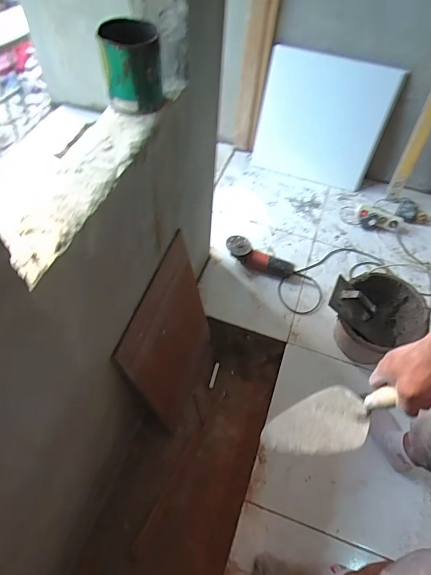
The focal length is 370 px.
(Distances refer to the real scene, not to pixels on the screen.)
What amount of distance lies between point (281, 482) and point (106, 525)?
1.561ft

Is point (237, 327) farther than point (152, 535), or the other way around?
point (237, 327)

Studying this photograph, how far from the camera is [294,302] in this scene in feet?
4.516

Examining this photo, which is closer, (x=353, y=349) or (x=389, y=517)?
(x=389, y=517)

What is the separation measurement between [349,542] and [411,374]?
0.739 metres

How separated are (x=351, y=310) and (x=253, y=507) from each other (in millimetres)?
611

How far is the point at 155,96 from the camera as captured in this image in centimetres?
65.0

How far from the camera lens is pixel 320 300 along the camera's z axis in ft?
4.595

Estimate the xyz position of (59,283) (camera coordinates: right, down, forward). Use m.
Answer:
(-0.207, -0.005, 0.499)

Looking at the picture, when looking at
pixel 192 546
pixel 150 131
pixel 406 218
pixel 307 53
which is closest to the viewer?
pixel 150 131

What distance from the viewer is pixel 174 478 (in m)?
1.059

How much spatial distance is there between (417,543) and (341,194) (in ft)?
4.478

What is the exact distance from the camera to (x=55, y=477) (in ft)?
1.960

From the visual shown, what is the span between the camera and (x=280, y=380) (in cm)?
125.2

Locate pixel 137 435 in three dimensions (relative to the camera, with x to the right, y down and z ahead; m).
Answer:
(-0.227, 0.430, 1.093)

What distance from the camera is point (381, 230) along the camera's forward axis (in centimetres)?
160.3

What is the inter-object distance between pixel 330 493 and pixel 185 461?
16.17 inches

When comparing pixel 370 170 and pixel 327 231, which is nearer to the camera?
pixel 327 231

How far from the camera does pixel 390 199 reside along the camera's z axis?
171.9 cm

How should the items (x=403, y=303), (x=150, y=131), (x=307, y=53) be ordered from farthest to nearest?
(x=307, y=53)
(x=403, y=303)
(x=150, y=131)

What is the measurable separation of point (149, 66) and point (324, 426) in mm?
647

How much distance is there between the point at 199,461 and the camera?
1092 millimetres

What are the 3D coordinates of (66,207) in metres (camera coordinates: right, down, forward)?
(-0.205, -0.110, 0.514)
